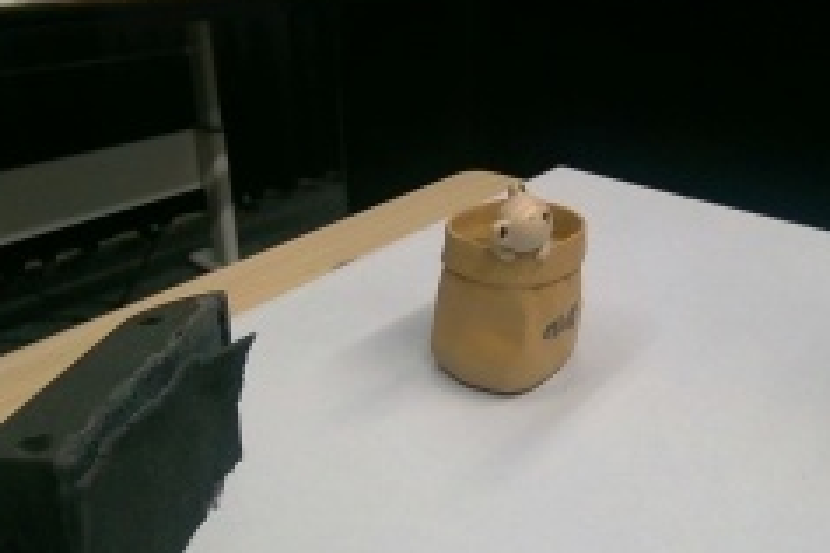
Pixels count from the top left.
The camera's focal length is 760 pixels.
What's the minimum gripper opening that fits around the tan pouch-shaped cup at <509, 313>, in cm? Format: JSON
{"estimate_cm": 7.2}
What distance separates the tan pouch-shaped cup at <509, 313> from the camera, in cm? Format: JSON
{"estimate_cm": 36.7}
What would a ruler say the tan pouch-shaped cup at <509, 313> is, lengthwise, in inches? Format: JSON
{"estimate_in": 4.1}
